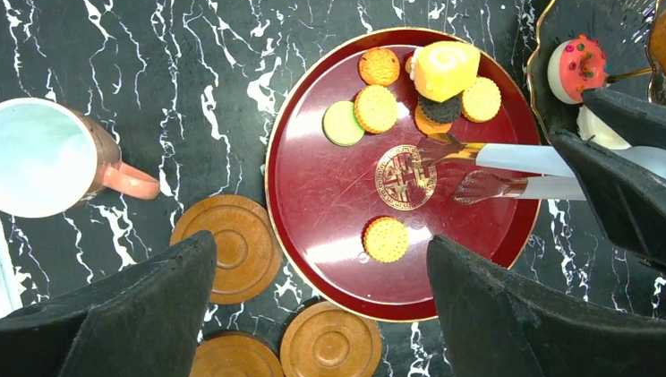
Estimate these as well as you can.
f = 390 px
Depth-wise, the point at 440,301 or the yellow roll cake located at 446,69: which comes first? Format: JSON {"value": "point at 440,301"}
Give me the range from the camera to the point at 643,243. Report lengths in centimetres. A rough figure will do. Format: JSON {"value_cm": 20}
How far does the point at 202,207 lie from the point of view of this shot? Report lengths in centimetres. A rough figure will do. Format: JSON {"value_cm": 37}
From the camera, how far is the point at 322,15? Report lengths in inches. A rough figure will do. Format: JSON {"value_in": 15}
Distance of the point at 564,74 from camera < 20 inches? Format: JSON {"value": true}
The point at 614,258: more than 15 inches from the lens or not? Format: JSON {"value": true}
